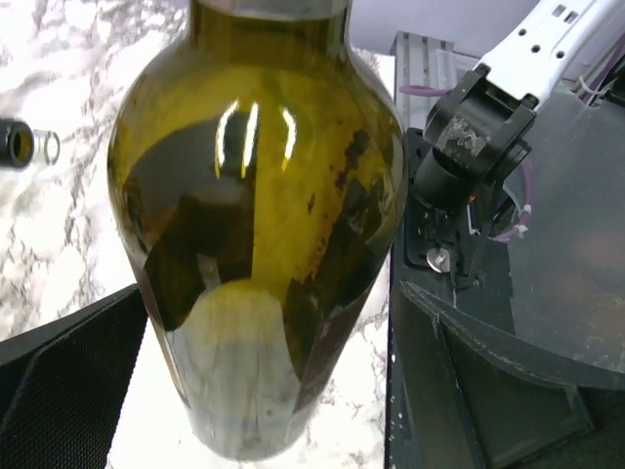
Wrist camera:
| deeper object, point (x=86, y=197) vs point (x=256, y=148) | point (x=86, y=197) |
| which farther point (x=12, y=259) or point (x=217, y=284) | point (x=12, y=259) |
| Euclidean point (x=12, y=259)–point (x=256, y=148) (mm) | 374 |
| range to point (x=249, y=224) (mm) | 81 |
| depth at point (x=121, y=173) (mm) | 86 |
